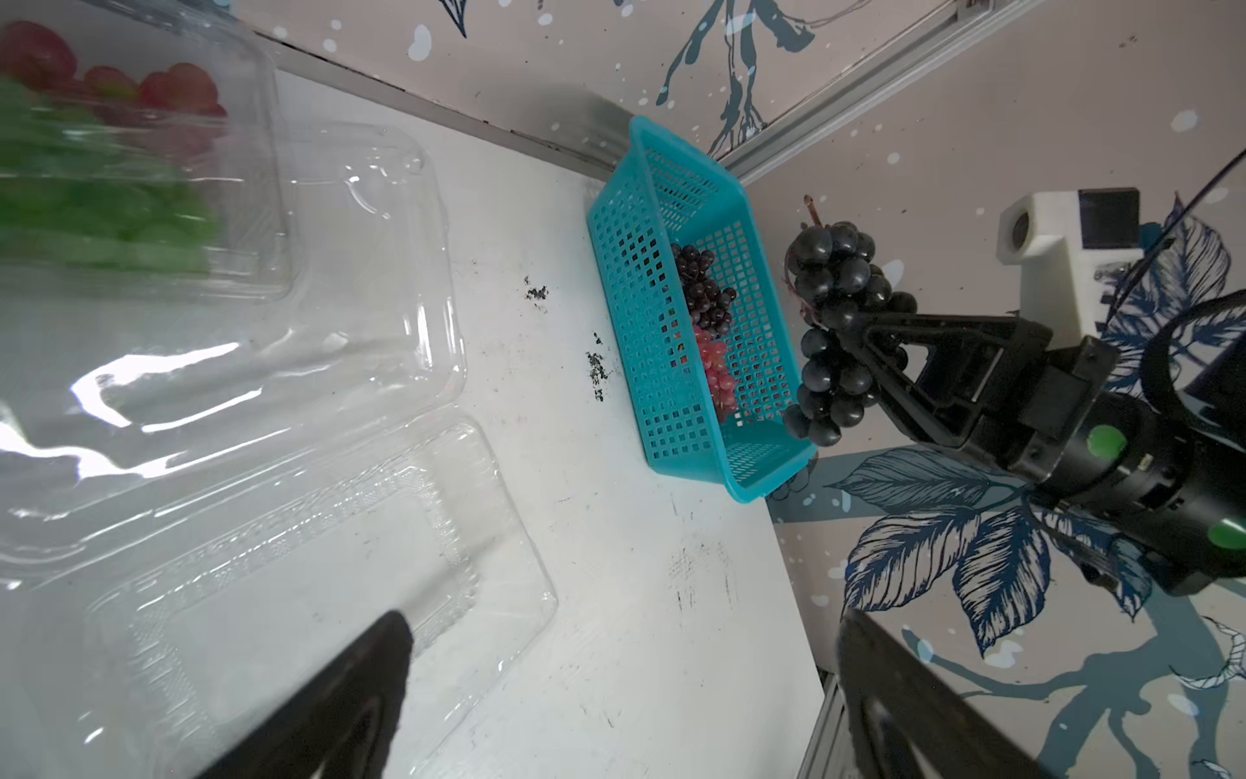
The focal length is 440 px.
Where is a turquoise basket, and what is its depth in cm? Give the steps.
Pixel: (694, 445)
Edge pixels: (649, 121), (744, 502)
Size in pixels = √((744 - 649)² + (502 - 121)²) = 393 px
True size ≈ 34.4 cm
Distance from the camera = focal length · true size / size in pixels = 440 · 34.4 / 393 = 38.5 cm
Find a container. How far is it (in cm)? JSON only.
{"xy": [140, 182], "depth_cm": 17.1}
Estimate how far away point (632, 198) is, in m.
0.417
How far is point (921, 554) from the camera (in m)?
0.564
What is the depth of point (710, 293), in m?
0.563
